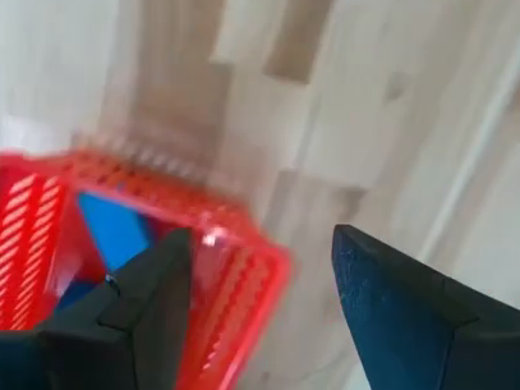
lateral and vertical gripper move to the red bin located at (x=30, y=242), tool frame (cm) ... 10.0 to the left, 3.6 down
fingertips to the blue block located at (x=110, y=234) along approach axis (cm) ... 6.6
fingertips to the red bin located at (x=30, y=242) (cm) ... 12.5
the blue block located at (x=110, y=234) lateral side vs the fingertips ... left
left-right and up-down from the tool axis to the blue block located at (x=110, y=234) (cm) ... 6.3 to the left, 3.2 down
